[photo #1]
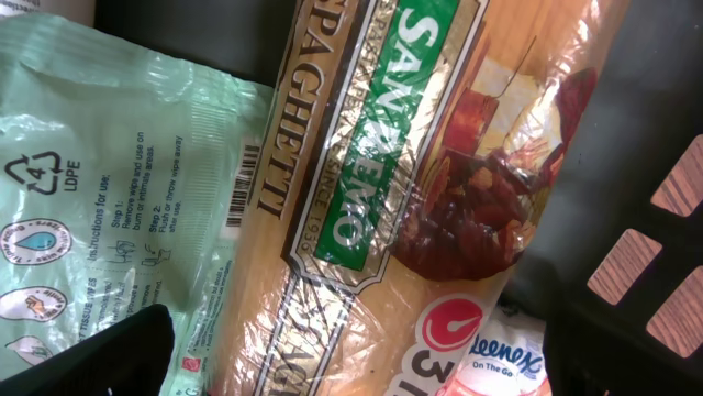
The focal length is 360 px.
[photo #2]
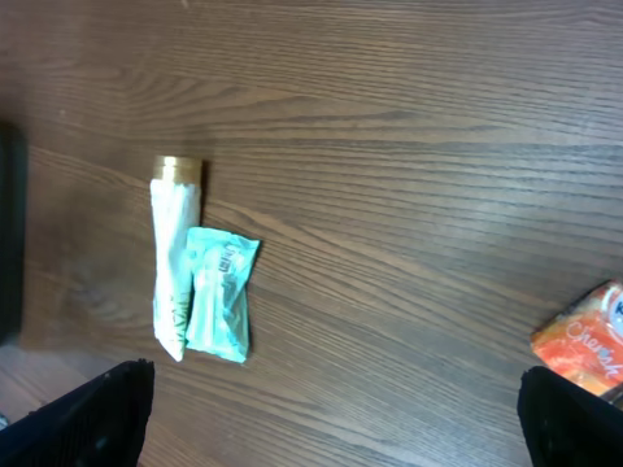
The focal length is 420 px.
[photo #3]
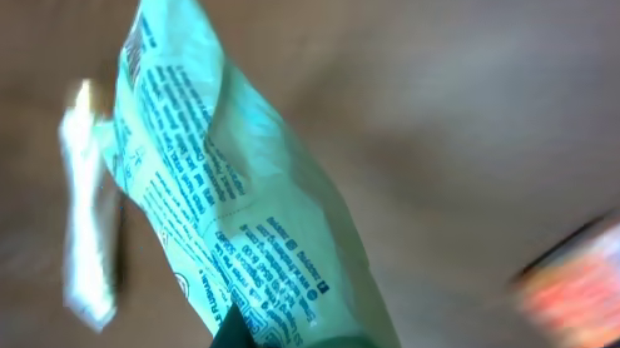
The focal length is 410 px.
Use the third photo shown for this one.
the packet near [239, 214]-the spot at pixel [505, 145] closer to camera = packet near [239, 214]
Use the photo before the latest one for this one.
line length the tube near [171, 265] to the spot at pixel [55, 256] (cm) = 27.3
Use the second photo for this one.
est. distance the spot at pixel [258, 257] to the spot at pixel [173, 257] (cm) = 8.7
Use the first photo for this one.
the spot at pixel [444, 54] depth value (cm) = 7.8
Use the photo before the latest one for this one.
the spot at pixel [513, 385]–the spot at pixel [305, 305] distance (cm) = 19.1
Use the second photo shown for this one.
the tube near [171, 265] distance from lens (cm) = 43.4
